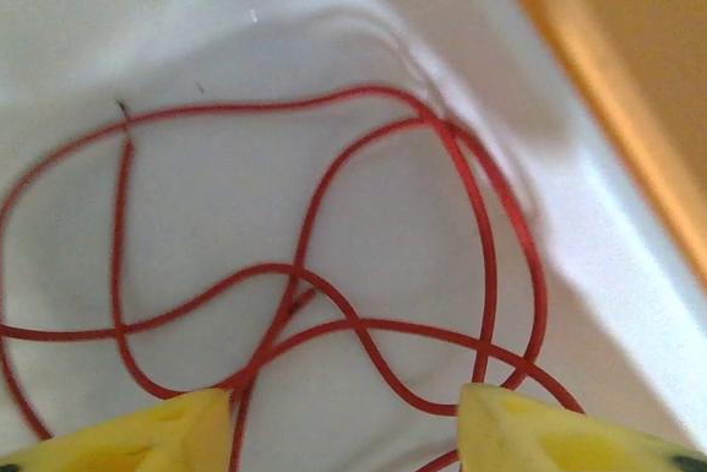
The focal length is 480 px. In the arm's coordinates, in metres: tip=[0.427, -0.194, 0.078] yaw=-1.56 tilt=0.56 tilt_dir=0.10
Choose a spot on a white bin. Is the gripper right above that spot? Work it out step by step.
White bin: at (56, 30)
Where the gripper would land: (353, 366)
Offset right in the picture: about -0.074 m
Offset up in the picture: about 0.092 m
Picture right, in the arm's axes = (cos(yaw), sin(yaw)) = (cos(-1.56), sin(-1.56)) = (0.011, -1.000)
Picture up, in the arm's axes = (-sin(yaw), cos(yaw)) = (1.000, 0.011)
Move = offset right * picture right + offset up * picture up = -0.074 * (0.011, -1.000) + 0.092 * (1.000, 0.011) = (0.091, 0.075) m
New position = tip + move = (0.427, -0.194) + (0.091, 0.075) = (0.518, -0.119) m
Distance to move = sqrt(0.091^2 + 0.075^2) = 0.118 m
Lined up (within 0.02 m)? 0.118 >= 0.02, so no
